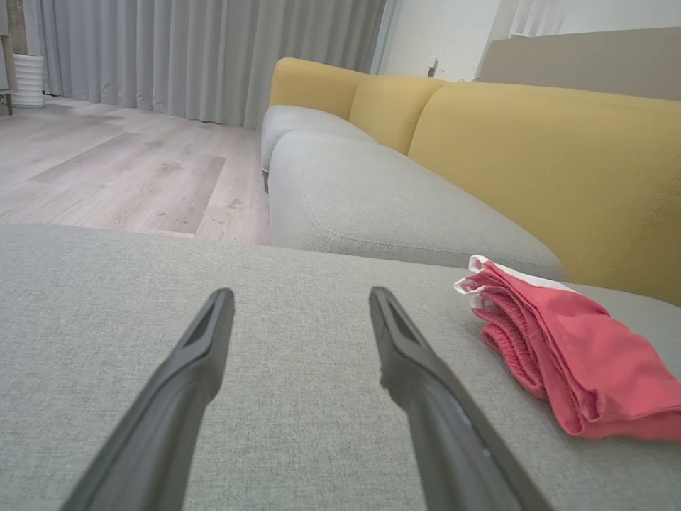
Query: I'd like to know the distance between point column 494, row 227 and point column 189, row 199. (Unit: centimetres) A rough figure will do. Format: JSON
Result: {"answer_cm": 119}
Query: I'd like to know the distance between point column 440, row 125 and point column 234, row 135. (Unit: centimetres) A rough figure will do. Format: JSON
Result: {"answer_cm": 203}
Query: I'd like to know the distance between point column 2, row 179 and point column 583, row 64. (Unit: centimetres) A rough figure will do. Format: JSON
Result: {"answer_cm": 213}
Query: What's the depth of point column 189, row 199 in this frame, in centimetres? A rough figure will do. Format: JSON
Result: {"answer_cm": 144}
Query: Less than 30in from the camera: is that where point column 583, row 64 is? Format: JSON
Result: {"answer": false}
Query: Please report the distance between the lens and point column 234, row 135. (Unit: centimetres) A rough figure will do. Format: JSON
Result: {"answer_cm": 291}
